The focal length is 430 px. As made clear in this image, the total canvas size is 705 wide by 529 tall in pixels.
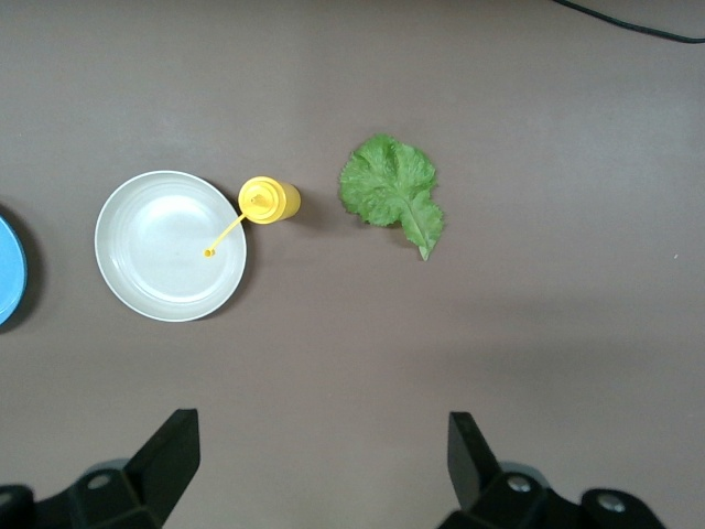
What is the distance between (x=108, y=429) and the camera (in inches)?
24.34

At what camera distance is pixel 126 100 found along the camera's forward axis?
0.553m

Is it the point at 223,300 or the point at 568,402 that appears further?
the point at 568,402

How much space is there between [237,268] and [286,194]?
6.20 inches

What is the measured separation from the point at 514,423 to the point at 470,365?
0.366 feet

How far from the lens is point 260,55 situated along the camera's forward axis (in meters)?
0.543

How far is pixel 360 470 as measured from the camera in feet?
2.050

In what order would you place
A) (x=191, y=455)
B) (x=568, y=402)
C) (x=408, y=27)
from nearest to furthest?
(x=191, y=455), (x=408, y=27), (x=568, y=402)

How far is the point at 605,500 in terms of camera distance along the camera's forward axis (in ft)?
0.313

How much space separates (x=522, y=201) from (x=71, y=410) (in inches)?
27.75

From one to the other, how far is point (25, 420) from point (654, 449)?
920mm

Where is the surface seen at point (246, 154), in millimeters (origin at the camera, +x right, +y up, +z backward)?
(-144, 147, -561)

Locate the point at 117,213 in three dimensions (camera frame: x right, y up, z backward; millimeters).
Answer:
(-312, 70, -555)

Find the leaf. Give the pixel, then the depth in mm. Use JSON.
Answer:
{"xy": [392, 191], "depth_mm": 554}

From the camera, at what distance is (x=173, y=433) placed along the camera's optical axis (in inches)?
5.11

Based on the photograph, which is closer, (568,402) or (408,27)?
(408,27)

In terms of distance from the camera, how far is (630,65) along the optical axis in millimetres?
544

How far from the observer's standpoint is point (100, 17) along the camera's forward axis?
0.539 m
